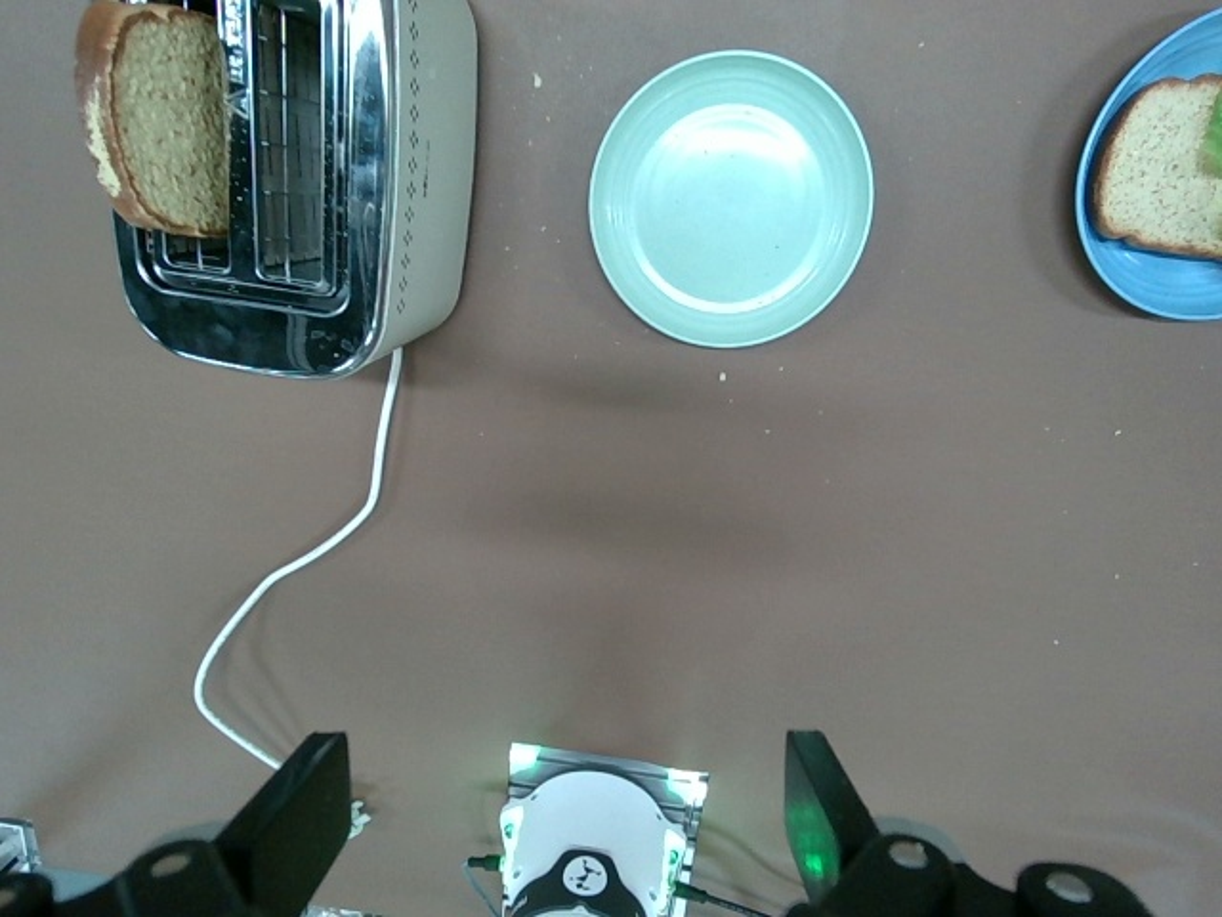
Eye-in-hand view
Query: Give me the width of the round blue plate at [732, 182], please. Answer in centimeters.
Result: 20 centimeters
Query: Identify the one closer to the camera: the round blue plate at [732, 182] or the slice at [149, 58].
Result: the slice
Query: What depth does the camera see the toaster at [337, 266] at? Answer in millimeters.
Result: 396 millimeters
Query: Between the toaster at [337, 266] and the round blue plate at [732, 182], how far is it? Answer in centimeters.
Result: 29 centimeters
